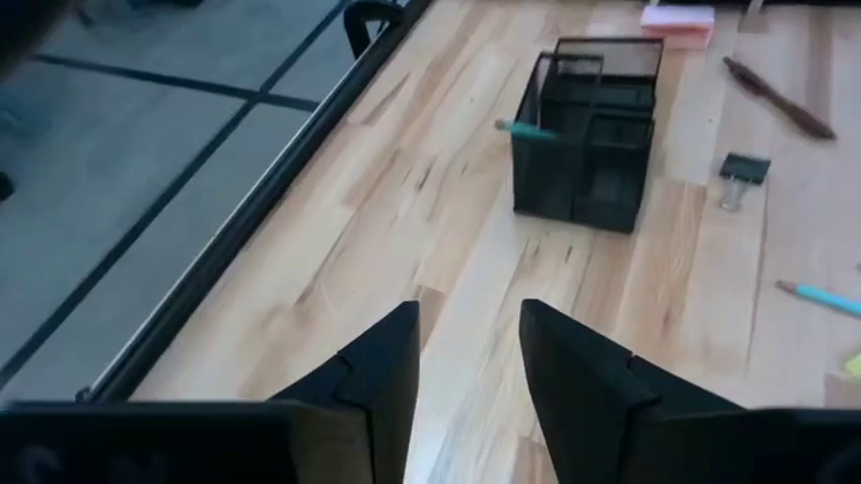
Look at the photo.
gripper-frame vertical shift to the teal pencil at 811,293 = down by 8.5 centimetres
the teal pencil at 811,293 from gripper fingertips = 33.8 centimetres
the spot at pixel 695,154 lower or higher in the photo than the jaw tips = higher
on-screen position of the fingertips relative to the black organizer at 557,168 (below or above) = below
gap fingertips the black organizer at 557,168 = 26.3 centimetres
